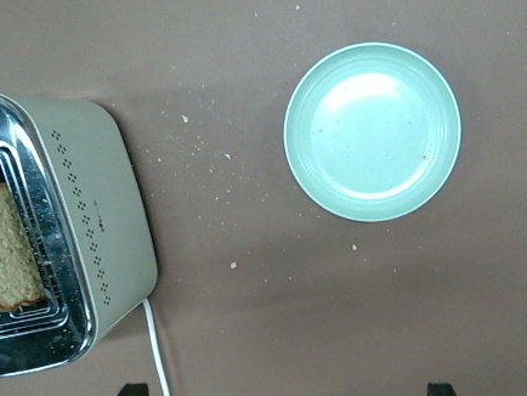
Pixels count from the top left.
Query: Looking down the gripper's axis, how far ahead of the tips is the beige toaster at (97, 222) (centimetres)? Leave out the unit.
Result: 28.6
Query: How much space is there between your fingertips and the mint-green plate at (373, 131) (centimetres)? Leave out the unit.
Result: 41.9
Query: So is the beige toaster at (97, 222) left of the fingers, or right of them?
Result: left
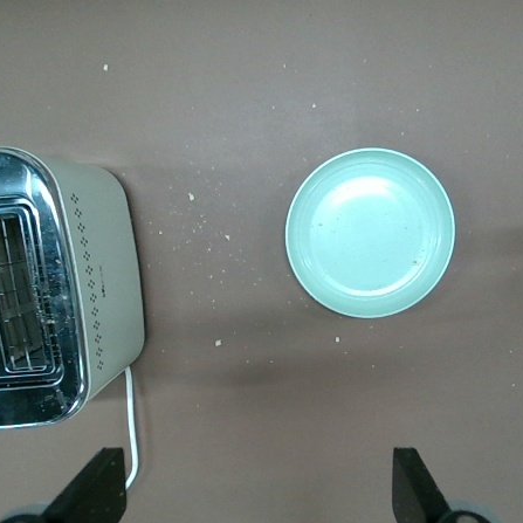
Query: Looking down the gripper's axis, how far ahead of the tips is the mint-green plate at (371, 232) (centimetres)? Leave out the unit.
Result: 39.4
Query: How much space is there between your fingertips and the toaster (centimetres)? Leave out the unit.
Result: 32.0
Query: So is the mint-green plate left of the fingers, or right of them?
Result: right
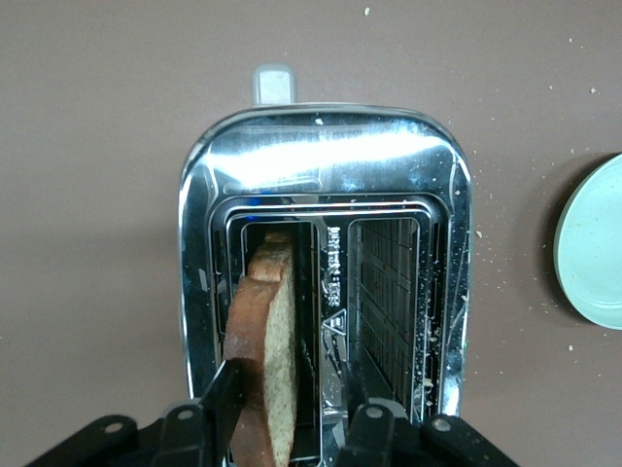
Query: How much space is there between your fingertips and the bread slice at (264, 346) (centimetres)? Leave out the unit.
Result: 2.6
